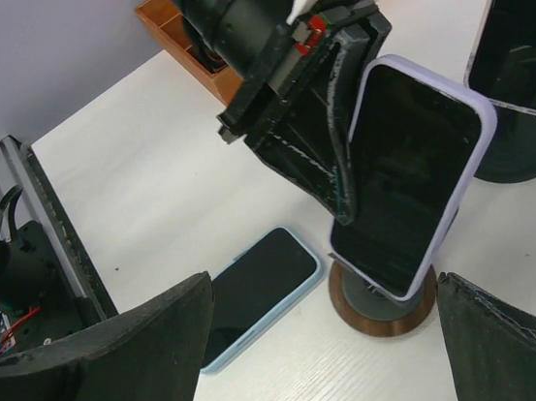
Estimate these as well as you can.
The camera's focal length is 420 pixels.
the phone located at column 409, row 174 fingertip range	10.8 centimeters
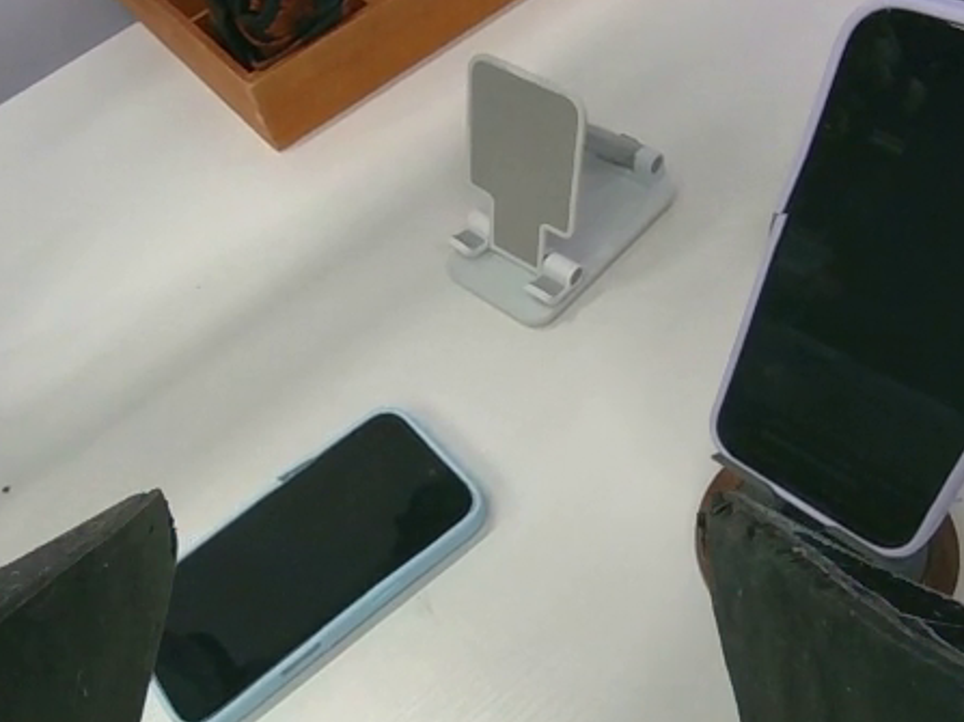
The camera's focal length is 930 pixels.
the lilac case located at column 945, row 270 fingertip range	16.3 centimeters
